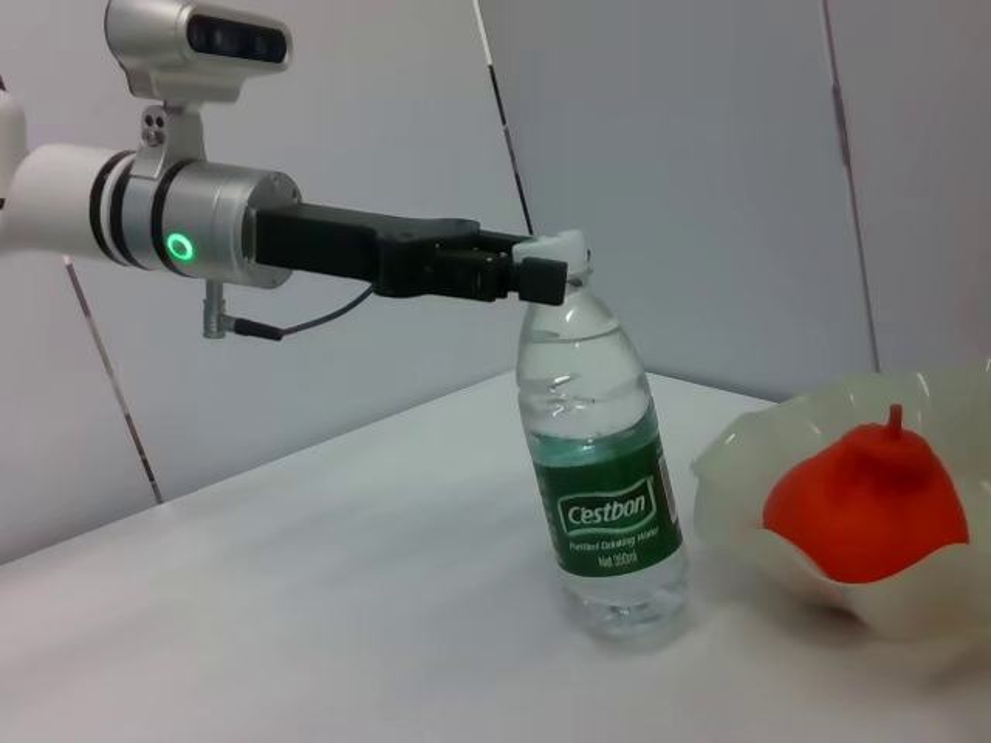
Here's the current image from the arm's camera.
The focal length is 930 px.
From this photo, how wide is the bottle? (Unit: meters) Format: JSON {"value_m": 0.058}
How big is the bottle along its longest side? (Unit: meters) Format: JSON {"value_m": 0.191}
